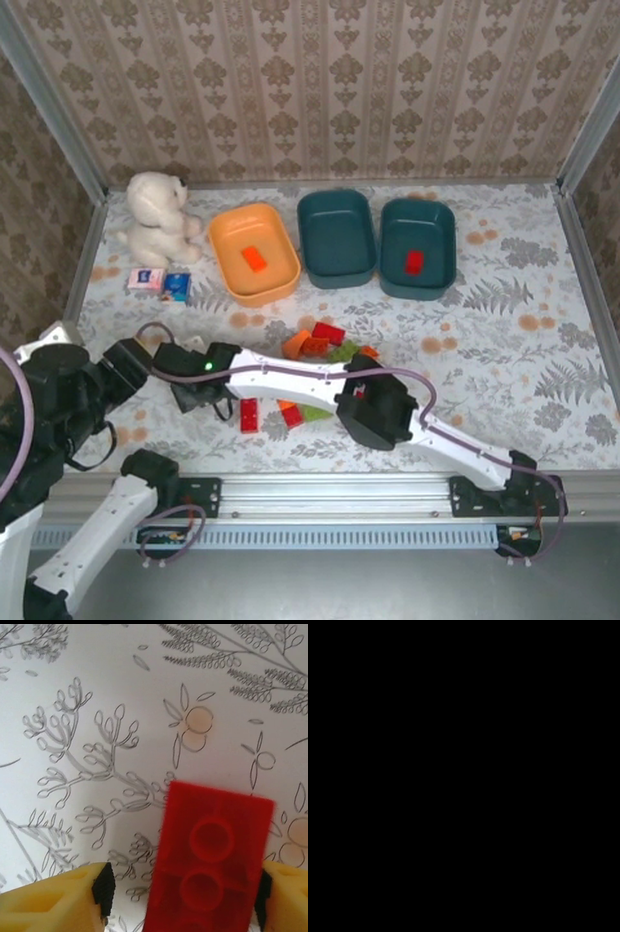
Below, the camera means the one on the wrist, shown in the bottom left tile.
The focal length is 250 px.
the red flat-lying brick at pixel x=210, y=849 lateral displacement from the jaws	0.9 cm right
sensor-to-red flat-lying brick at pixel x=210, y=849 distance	8.0 cm
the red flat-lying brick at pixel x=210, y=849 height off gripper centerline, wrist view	1.7 cm up
